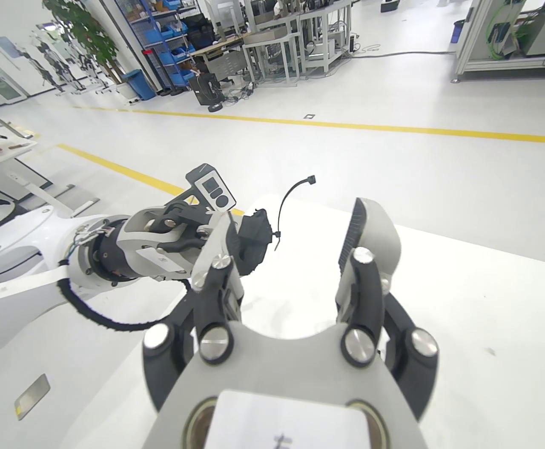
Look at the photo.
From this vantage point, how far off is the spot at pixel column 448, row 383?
25.5 centimeters
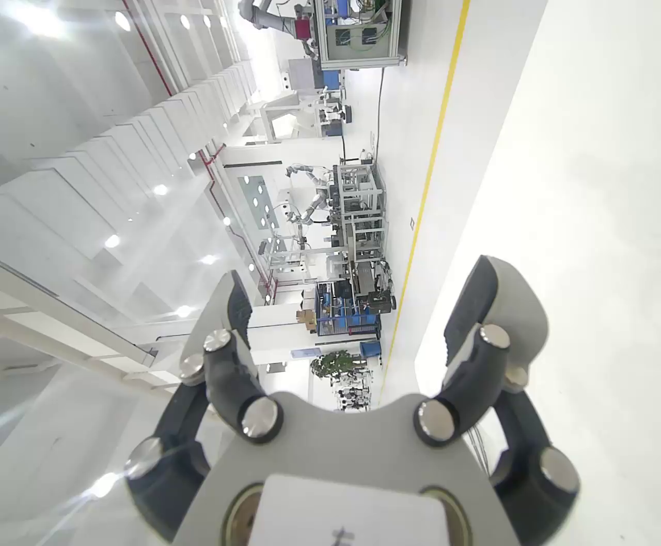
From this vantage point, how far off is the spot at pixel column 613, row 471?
19.7 centimeters
